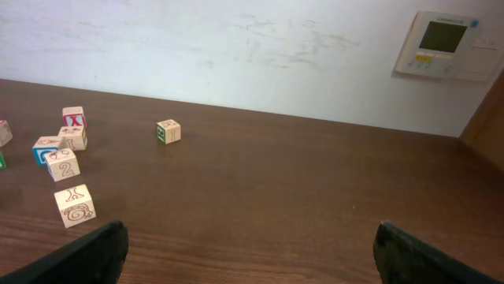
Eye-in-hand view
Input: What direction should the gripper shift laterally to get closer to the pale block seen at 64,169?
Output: left
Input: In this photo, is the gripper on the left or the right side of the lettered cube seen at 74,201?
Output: right
